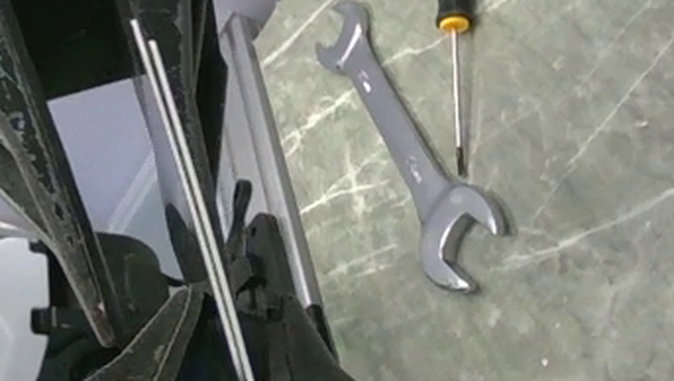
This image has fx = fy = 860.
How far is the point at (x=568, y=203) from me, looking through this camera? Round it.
35 centimetres or so.
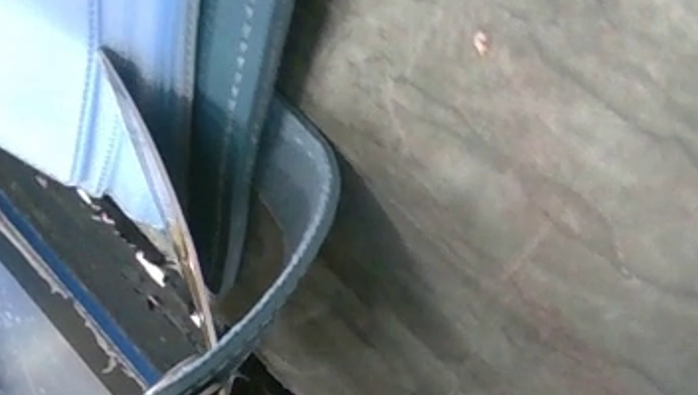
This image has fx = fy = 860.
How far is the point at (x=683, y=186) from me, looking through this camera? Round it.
8 centimetres or so.
